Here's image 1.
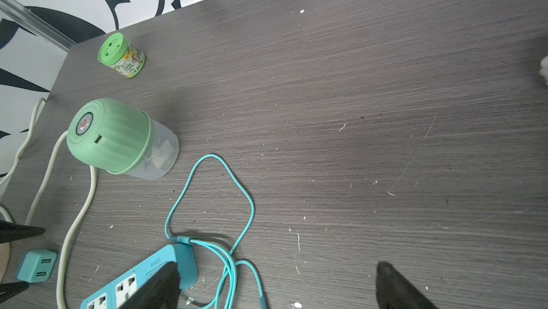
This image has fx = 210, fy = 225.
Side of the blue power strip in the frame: left.
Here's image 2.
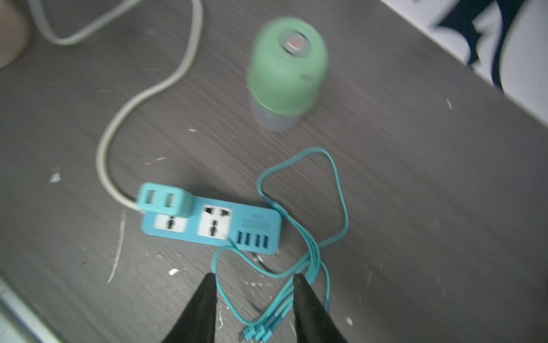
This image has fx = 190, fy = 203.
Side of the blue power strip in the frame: left.
